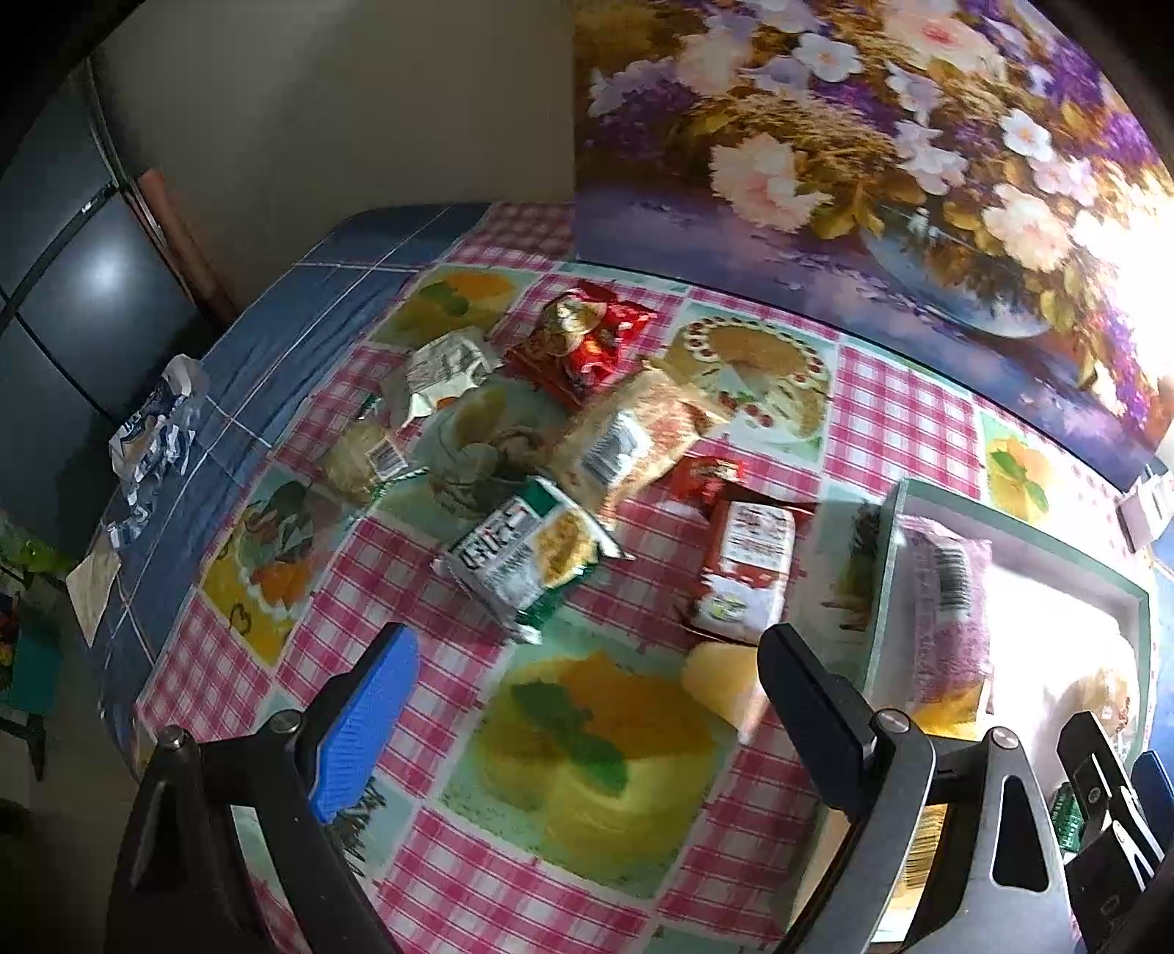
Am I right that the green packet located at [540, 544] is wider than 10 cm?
no

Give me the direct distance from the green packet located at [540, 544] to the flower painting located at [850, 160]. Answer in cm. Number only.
31.7

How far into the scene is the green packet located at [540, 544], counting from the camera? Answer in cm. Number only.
20.8

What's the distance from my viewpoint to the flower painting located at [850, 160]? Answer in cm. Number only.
19.4

